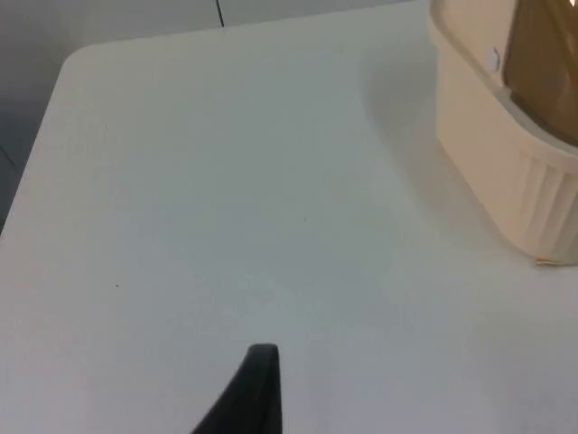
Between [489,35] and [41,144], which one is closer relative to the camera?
[489,35]

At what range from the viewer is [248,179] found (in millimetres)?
548

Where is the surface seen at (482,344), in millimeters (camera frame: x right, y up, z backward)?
(137, -85, -403)

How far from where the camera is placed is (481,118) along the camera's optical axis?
44.1cm

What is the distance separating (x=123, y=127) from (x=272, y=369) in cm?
57.5

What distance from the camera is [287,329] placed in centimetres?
42.9

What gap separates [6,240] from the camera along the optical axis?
0.530m

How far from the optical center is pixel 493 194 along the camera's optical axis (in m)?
0.464

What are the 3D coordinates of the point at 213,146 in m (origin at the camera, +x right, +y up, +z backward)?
(-0.084, 0.085, -0.587)

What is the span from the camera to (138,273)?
484 mm

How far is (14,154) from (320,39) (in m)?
0.542

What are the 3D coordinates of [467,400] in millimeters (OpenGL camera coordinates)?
(118, -117, -377)

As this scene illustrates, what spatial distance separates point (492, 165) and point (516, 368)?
0.159 m

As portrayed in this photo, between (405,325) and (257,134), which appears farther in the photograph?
(257,134)

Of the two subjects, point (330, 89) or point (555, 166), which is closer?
point (555, 166)

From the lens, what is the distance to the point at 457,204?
494mm

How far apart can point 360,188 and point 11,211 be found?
348 millimetres

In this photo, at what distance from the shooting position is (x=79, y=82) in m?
0.699

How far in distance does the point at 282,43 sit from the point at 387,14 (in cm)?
14.3

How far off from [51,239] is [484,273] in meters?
0.389

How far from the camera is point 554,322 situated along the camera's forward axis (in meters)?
0.408
